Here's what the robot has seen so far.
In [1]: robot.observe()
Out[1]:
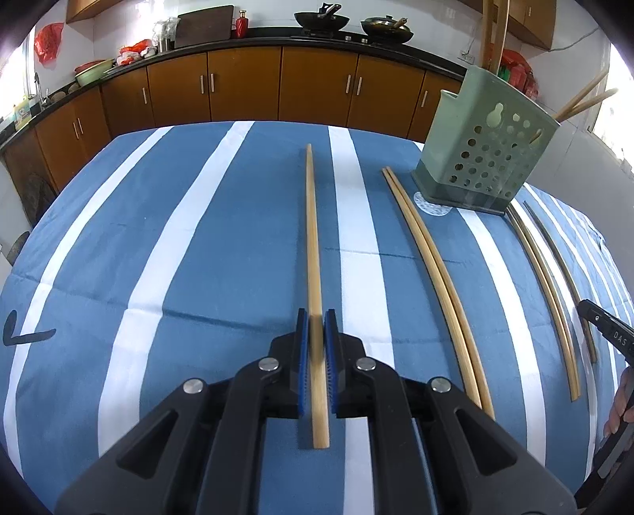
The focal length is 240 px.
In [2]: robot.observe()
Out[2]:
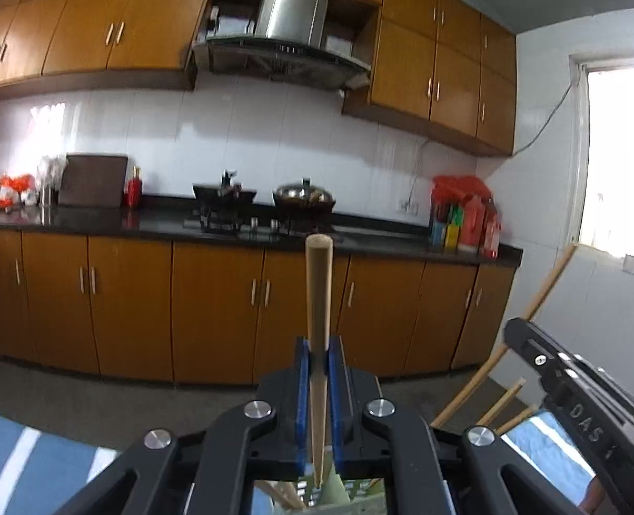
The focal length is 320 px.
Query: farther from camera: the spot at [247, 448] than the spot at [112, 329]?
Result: nope
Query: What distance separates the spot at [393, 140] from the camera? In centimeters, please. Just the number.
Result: 194.5
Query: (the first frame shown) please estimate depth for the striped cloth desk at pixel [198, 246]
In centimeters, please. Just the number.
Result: 15.1
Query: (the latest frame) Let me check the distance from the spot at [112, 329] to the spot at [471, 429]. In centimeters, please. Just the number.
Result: 146.6
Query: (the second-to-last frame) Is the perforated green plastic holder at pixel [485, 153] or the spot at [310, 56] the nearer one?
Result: perforated green plastic holder at pixel [485, 153]
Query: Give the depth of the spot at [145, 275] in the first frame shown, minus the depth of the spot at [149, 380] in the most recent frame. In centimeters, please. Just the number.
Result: -115.0
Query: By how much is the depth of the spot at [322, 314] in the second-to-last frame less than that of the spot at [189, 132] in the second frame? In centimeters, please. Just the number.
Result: 147.0
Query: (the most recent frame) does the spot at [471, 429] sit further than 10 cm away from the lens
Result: nope
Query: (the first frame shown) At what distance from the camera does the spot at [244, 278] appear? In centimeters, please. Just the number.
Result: 14.0
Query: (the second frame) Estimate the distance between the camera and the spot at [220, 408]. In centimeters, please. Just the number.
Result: 127.7
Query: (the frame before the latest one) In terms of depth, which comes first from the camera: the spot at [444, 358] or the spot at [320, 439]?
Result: spot at [320, 439]
